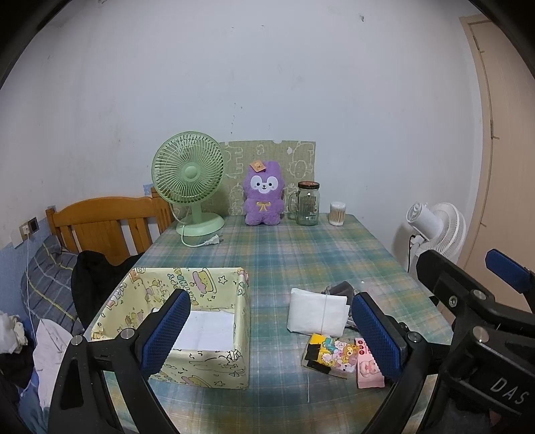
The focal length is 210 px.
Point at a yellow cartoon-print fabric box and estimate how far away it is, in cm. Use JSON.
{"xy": [212, 288], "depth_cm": 30.8}
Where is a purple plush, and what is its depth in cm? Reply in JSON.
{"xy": [264, 205], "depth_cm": 66.5}
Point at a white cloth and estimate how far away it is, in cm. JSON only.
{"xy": [314, 312], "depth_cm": 28.3}
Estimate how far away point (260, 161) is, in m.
0.708
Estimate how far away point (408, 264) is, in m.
0.736
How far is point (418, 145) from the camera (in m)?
0.674
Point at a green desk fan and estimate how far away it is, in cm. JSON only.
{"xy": [188, 165], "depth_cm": 50.2}
